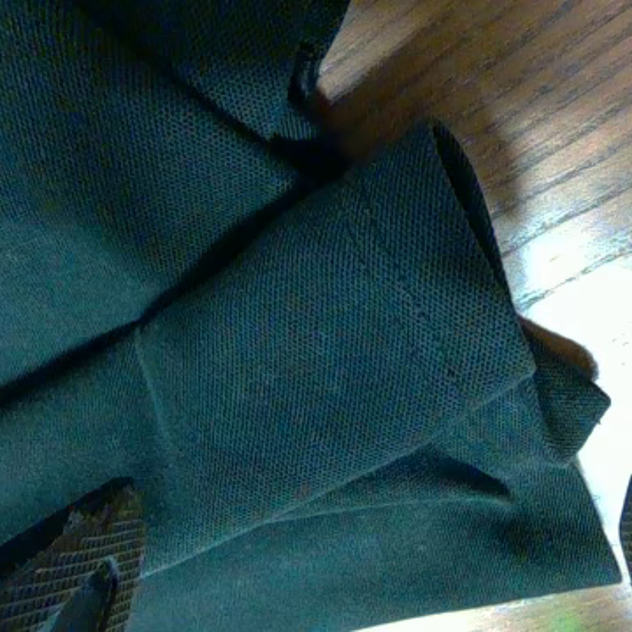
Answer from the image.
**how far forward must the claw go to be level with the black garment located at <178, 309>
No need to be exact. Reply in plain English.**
In the pointing direction, the distance still to close between the jaws and the black garment located at <178, 309> is 4 cm.

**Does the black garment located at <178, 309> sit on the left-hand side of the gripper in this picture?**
Yep

